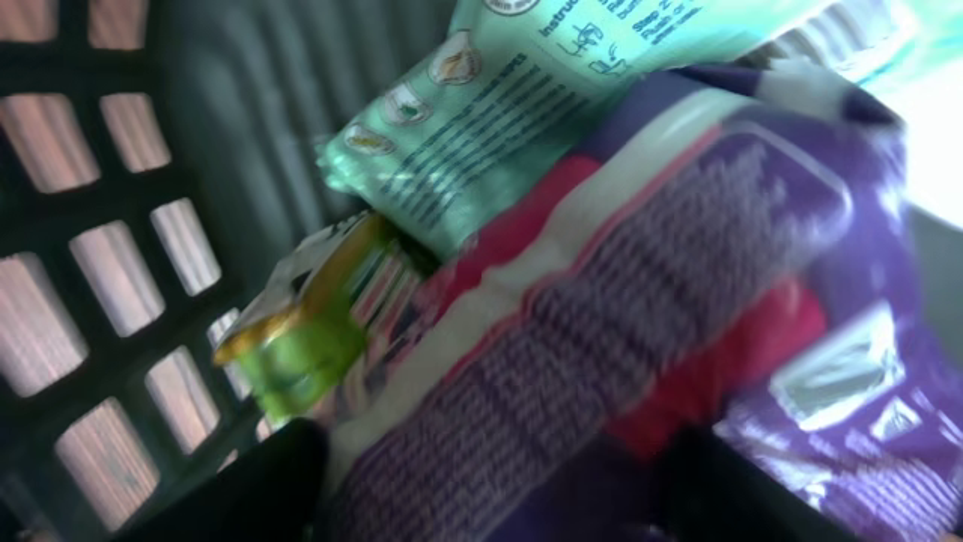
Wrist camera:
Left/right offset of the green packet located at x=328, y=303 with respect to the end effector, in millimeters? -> Around 38 millimeters to the left.
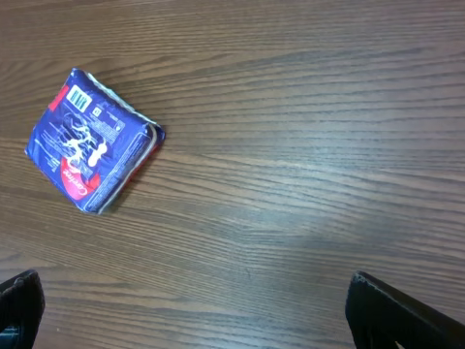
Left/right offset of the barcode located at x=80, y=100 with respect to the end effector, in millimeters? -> Around 129 millimeters to the left.
